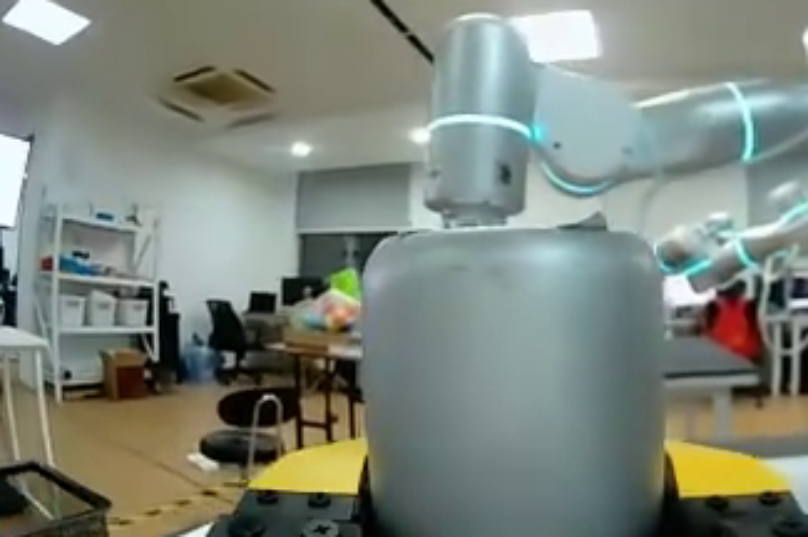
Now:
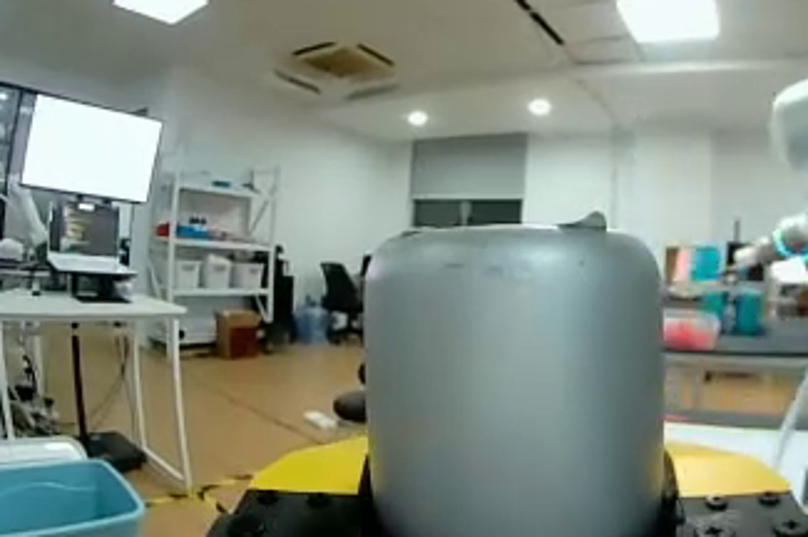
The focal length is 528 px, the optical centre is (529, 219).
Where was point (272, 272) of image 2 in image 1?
[157, 309]
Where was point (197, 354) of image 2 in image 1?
[85, 395]
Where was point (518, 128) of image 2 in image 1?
[401, 158]
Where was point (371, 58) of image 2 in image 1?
[251, 84]
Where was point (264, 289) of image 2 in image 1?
[150, 327]
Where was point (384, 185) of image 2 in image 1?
[268, 218]
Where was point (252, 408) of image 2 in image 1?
[134, 451]
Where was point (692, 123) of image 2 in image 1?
hidden
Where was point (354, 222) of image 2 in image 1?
[238, 257]
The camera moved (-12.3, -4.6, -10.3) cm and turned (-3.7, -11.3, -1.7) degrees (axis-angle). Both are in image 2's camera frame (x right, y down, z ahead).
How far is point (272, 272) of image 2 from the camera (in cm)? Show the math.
Match in image 1: (157, 309)
Lens distortion: too large to triangulate
Depth by eye: about 467.3 cm
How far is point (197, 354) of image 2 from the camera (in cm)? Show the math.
Match in image 1: (85, 395)
Lens distortion: too large to triangulate
Depth by eye: about 369.4 cm
